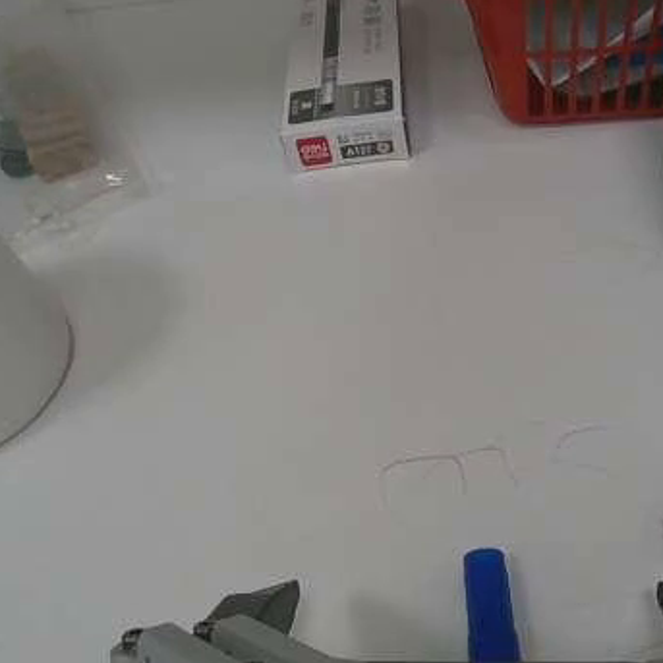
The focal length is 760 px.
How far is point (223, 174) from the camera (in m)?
0.368
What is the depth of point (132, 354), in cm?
30.9
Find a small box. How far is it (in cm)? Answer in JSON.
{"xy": [343, 118], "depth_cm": 34.4}
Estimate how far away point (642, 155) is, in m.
0.343
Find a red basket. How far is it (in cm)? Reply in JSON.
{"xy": [582, 31], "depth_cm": 31.3}
